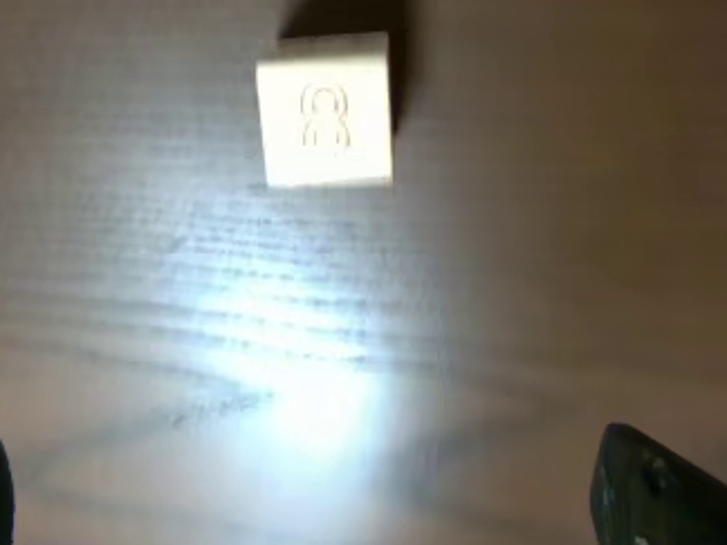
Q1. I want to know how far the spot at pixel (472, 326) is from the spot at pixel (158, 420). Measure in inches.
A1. 4.2 in

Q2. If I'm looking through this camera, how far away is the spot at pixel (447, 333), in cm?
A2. 22.1 cm

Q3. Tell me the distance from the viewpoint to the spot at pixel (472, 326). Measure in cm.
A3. 21.9 cm

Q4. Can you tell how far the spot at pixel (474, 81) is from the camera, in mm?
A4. 188 mm

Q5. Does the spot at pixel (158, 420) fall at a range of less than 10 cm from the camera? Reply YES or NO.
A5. NO

